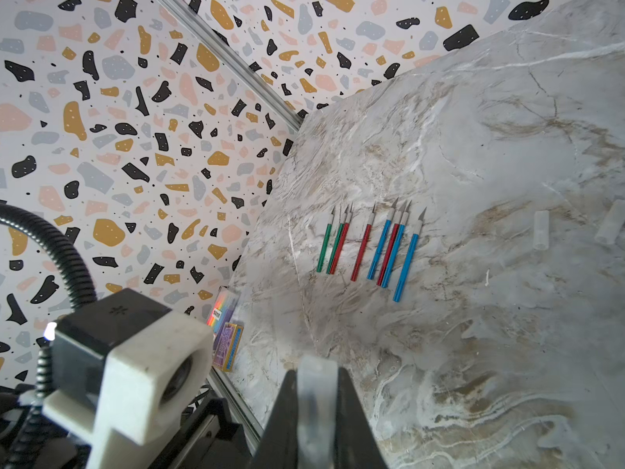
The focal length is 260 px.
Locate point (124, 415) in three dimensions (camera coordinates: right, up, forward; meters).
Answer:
(-0.063, -0.056, 0.089)

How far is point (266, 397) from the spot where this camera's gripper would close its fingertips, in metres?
0.426

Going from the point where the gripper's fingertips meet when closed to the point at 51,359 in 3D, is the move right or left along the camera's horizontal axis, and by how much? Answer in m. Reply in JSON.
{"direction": "left", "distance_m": 0.094}

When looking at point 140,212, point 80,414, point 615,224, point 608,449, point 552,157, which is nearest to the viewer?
point 80,414

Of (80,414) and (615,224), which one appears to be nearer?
(80,414)

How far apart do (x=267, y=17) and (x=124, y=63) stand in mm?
355

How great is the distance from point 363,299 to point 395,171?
0.218m

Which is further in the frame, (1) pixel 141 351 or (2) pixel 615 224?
(2) pixel 615 224

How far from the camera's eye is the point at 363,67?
61.8cm

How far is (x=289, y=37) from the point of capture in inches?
24.74

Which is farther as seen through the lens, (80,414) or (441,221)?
(441,221)

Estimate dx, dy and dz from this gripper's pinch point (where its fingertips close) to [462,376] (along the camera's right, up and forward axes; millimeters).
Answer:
(153, -87, 174)

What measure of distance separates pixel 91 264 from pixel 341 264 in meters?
0.591

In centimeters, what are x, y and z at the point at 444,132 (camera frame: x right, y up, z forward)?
(21.4, 15.4, 42.1)

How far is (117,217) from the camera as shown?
64.6cm

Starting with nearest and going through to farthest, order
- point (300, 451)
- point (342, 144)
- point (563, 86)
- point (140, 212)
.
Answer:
point (300, 451) → point (563, 86) → point (342, 144) → point (140, 212)

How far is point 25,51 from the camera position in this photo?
0.538 metres

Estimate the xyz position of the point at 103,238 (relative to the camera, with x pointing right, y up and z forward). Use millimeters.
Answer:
(-495, -8, 633)

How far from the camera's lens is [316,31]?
1.934ft

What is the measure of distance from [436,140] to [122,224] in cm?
71.6

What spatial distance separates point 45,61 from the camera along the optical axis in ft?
1.823

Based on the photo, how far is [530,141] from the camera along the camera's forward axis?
1.045 feet

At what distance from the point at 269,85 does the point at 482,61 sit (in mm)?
587

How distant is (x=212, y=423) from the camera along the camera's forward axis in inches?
6.08

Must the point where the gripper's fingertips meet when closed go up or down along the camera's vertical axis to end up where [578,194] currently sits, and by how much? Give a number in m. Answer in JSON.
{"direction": "up", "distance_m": 0.088}

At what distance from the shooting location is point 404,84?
0.548 metres

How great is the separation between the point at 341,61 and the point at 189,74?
1.333 feet
